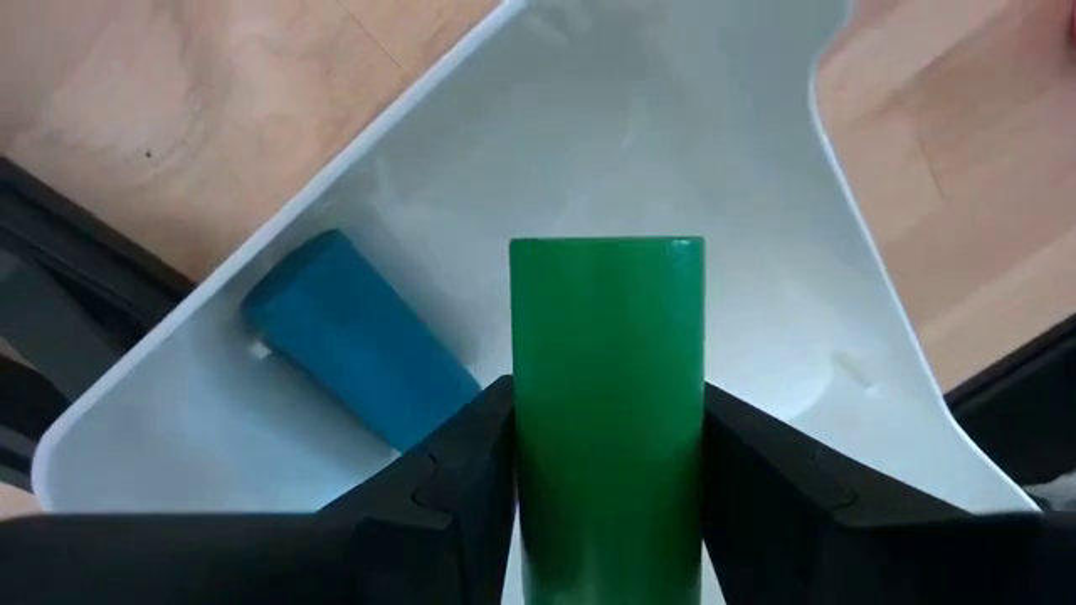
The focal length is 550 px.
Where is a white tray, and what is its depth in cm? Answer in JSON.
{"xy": [875, 338], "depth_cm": 18.7}
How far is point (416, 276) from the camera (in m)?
0.159
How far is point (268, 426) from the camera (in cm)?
13.3
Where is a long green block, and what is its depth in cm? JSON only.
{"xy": [606, 370], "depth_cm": 7.1}
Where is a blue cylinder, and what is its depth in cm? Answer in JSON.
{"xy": [355, 357], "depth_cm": 13.6}
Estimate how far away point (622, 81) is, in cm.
14.0
